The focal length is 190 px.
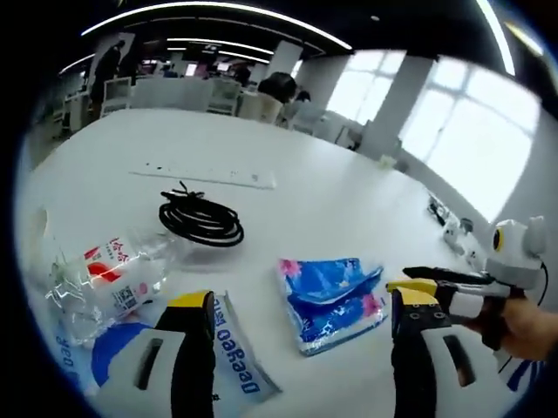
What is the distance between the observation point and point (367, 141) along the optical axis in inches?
45.17

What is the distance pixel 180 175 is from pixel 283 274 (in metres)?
0.25

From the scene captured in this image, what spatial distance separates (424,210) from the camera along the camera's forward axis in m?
0.71

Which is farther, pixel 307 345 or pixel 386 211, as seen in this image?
pixel 386 211

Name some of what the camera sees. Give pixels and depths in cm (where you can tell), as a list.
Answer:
- black coiled cable (200,221)
- long white strip (205,174): 31.1 cm
- white table (349,199): 44.9 cm
- crumpled clear bottle (109,279)

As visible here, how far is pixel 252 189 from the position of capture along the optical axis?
12.92 inches

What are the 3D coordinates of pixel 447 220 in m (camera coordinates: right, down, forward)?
(0.841, 0.039, 0.782)

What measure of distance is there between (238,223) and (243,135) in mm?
452

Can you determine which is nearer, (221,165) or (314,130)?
(221,165)

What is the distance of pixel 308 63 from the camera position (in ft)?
15.59

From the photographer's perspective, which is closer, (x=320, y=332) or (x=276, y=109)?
(x=320, y=332)

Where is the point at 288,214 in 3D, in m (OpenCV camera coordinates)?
(-0.014, 0.001, 0.307)

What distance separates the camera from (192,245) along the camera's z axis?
0.19 m

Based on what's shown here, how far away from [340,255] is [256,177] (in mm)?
224

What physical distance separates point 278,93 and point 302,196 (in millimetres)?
2177

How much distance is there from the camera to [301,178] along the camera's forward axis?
0.44 metres

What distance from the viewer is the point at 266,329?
15.0 cm

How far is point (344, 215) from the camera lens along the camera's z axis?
37.6cm
